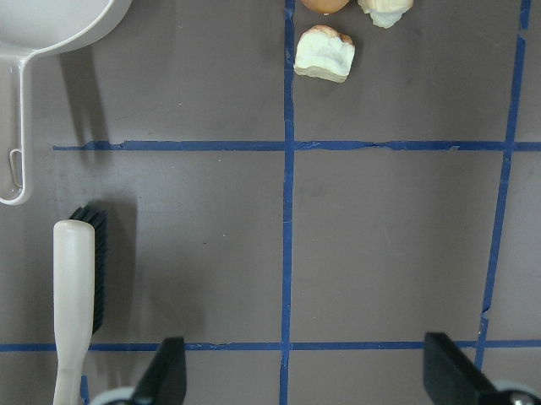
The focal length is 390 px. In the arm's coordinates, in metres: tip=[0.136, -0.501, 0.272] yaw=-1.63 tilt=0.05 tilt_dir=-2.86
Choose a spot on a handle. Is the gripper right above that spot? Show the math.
Handle: at (15, 153)
Where the gripper would land: (279, 215)
Offset right in the picture ~ -0.234 m
Offset up in the picture ~ 0.077 m
Picture right, in the arm's axes = (cos(yaw), sin(yaw)) = (cos(-1.63), sin(-1.63)) = (-0.059, -0.998)
Picture up, in the arm's axes = (-sin(yaw), cos(yaw)) = (0.998, -0.059)
Move = offset right * picture right + offset up * picture up = -0.234 * (-0.059, -0.998) + 0.077 * (0.998, -0.059) = (0.091, 0.229) m
Goal = tip + move = (0.136, -0.501) + (0.091, 0.229) = (0.227, -0.272) m
Length of the move = sqrt(0.091**2 + 0.229**2) = 0.246 m
Lined up (within 0.02 m)? 0.246 >= 0.02, so no
